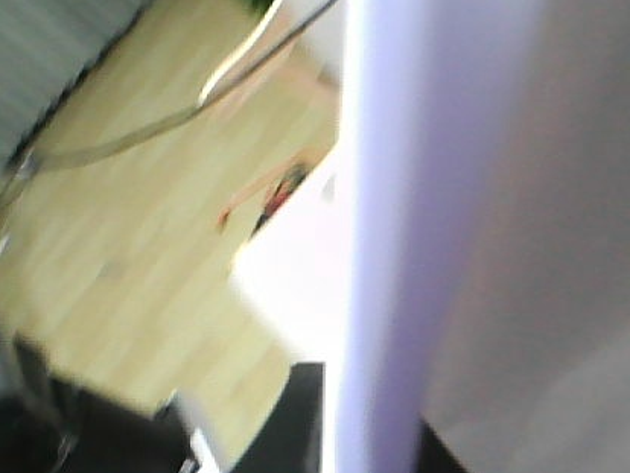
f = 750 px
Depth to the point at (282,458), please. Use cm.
~9 cm
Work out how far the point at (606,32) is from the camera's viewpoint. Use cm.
~12 cm
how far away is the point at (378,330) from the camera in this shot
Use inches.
~3 in
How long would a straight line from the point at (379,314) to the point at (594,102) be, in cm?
~7 cm
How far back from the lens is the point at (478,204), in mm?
~125 mm
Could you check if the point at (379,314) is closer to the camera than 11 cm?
yes
